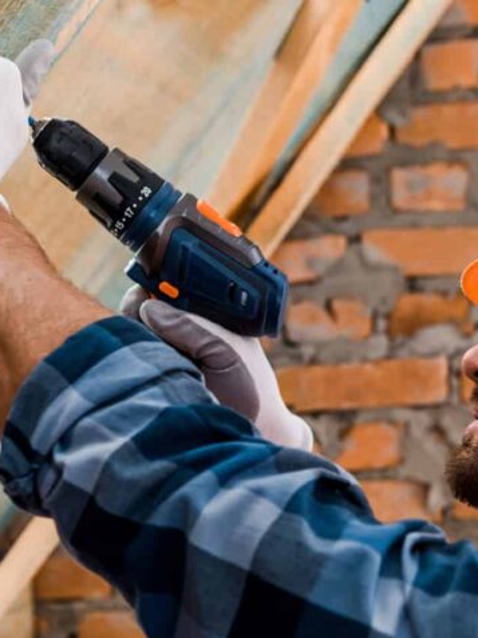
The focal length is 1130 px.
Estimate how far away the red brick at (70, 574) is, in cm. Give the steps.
Opposite edges: (33, 590), (113, 590)
True span ≈ 13.6 cm
Span in pixels = 113 - 33 = 80 px
Distance from the camera = focal length · true span / span in pixels = 1130 · 13.6 / 80 = 192.1 cm
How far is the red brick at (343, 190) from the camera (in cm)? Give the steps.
Opposite edges: (310, 203), (369, 203)
True span ≈ 10.0 cm
Span in pixels = 369 - 310 = 59 px
Distance from the camera = focal length · true span / span in pixels = 1130 · 10.0 / 59 = 191.5 cm
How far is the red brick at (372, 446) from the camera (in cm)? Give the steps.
Opposite edges: (336, 457), (401, 457)
True span ≈ 10.9 cm
Span in pixels = 401 - 336 = 65 px
Distance from the camera = focal length · true span / span in pixels = 1130 · 10.9 / 65 = 189.5 cm
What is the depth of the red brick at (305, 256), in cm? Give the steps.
Opposite edges: (272, 258), (346, 249)
True span ≈ 12.6 cm
Span in pixels = √((346 - 272)² + (258 - 249)²) = 75 px
Distance from the camera = focal length · true span / span in pixels = 1130 · 12.6 / 75 = 189.8 cm
